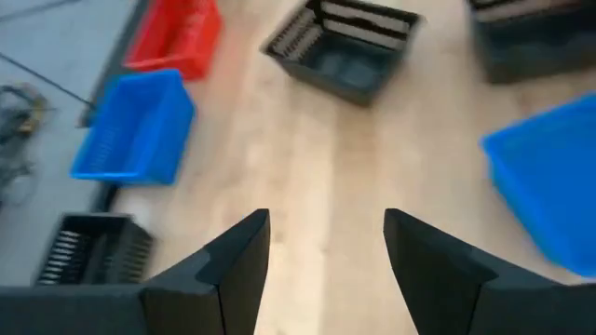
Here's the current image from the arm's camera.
Left or right: which direction should I push the blue basket at (133, 145) to close its gap with the photo's centre line?
Right

Would someone who claims the blue basket at (133, 145) lies right of the image centre be mistaken?
Yes

